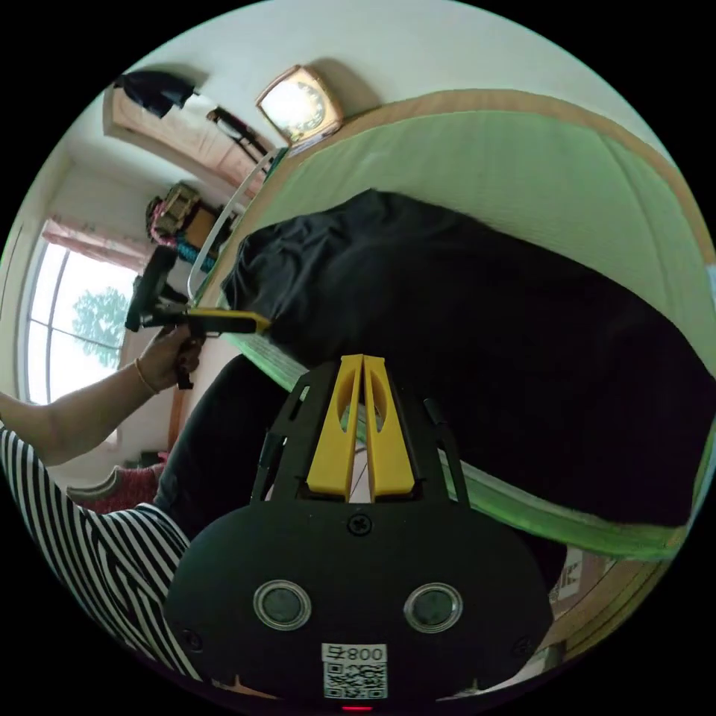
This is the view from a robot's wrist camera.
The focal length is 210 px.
Report the depth value at the spot at pixel (279, 543).
Answer: 3.9 centimeters
ok so the spot at pixel (485, 450) and the spot at pixel (328, 203), which one is further away from the camera in this shot
Answer: The spot at pixel (328, 203)
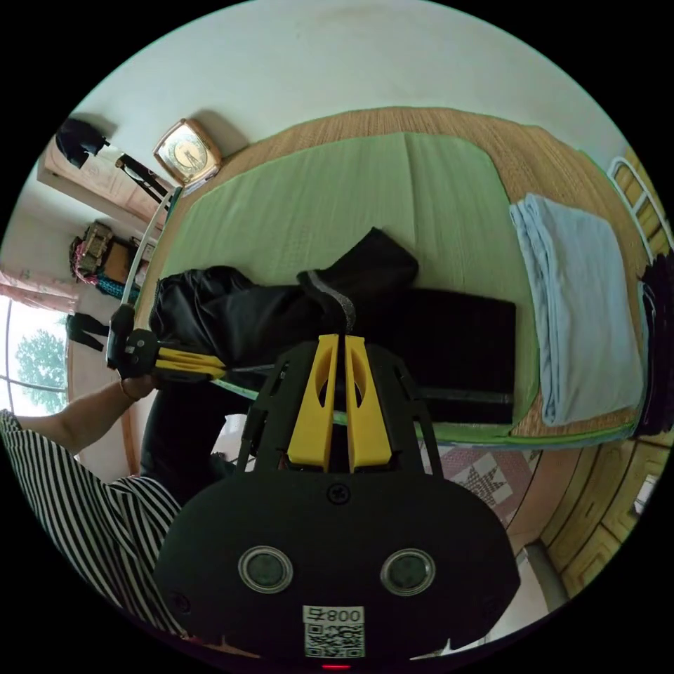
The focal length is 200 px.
Report the depth value at the spot at pixel (215, 189).
Answer: 69.6 centimeters
ok so the spot at pixel (404, 262) and the spot at pixel (487, 389), which one is further away from the camera in this shot
Answer: The spot at pixel (404, 262)
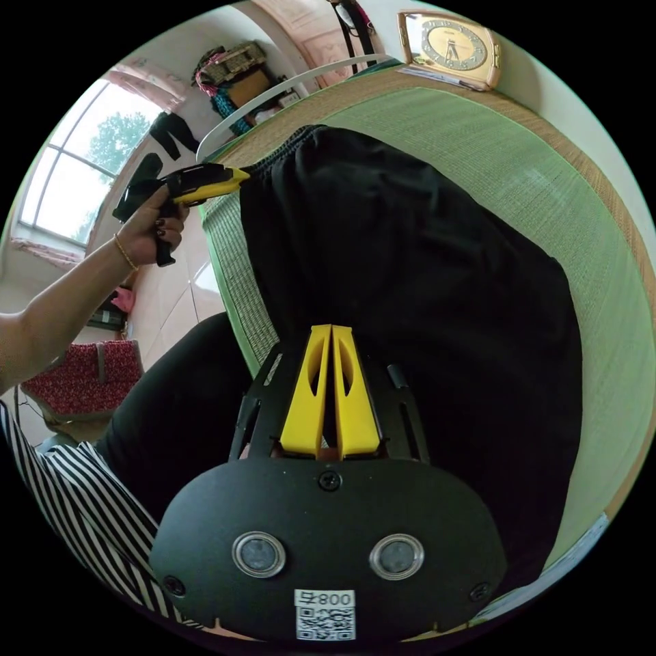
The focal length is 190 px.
Report the depth value at the spot at pixel (486, 375).
Answer: 12.1 centimeters
ok so the spot at pixel (473, 323) and the spot at pixel (383, 389), which one is further away from the camera in this shot
Answer: The spot at pixel (473, 323)
